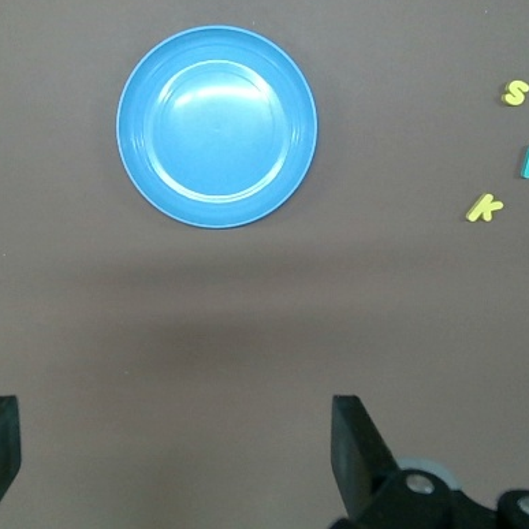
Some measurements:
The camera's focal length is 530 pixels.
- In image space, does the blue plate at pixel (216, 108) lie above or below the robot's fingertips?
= above
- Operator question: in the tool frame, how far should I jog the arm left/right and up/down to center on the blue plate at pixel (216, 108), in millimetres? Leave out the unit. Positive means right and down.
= (+16, -128)
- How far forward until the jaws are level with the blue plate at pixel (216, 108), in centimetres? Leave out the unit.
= 38.3
